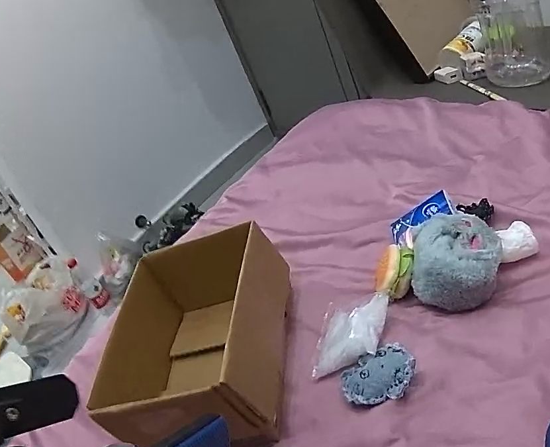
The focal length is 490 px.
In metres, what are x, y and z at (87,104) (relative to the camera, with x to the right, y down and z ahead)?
(-0.635, -0.403, 1.542)

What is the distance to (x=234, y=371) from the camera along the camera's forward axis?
14.80 inches

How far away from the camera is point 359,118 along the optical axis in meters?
0.79

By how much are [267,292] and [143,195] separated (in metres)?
1.36

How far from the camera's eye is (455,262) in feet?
1.28

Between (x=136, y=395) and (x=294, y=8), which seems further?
(x=294, y=8)

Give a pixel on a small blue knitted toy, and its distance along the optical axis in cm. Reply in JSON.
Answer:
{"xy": [378, 375], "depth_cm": 38.4}

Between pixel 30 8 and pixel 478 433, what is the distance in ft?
5.31

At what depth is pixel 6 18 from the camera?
1.28 m

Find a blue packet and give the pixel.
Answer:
(425, 213)

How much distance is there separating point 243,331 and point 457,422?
189 millimetres

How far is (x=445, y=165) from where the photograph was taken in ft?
1.99

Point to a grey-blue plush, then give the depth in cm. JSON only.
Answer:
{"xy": [455, 273], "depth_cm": 38.8}

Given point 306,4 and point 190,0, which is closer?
point 306,4

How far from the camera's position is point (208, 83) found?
1.83 meters

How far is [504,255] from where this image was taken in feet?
1.39

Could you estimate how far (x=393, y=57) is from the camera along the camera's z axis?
943 millimetres

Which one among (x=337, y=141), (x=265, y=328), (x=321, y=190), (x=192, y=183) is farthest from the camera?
(x=192, y=183)

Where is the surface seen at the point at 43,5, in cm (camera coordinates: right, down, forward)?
(-76.7, -70.3, 134.7)

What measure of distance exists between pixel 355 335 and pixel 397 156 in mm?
327

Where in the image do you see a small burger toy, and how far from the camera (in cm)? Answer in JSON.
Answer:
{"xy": [395, 273], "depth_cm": 44.7}
